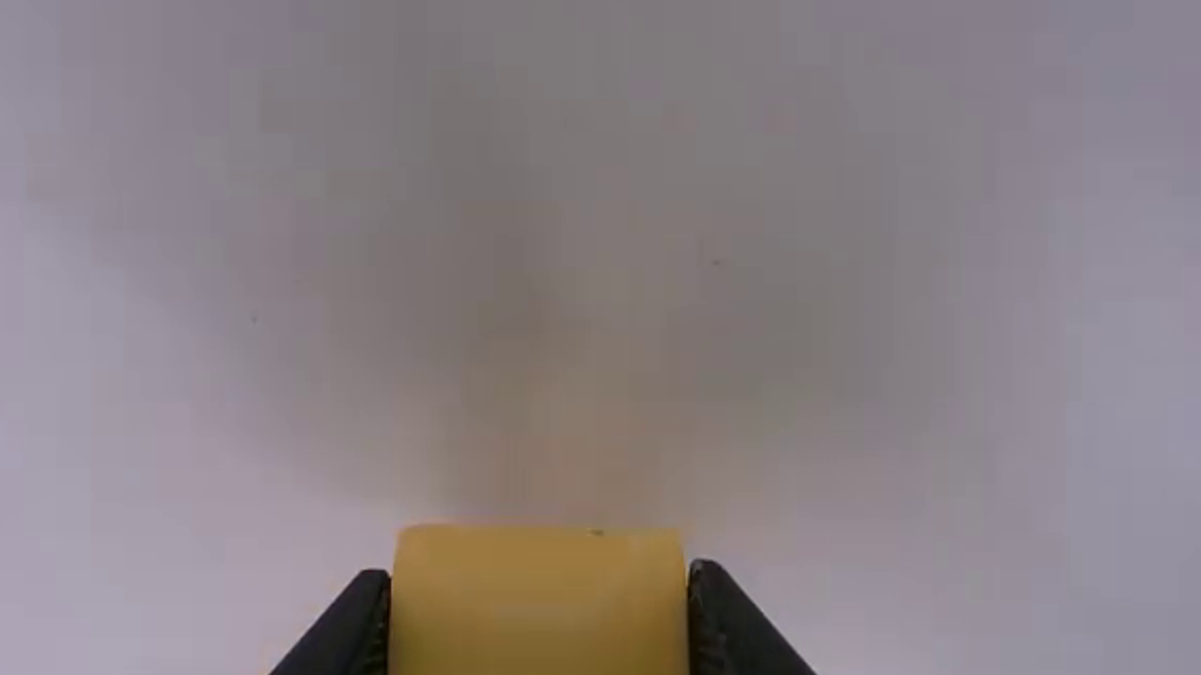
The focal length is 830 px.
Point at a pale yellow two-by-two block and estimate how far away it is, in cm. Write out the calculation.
Position in the image: (539, 638)
Edge pixels: (390, 665), (686, 665)
Apparent size = 686 − 390 = 296 px
Physical size ≈ 3.0 cm
Distance = focal length × physical size / apparent size = 830 × 3.0 / 296 = 8.4 cm
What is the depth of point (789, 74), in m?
0.090
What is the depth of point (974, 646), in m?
0.136
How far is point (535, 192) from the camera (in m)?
0.102
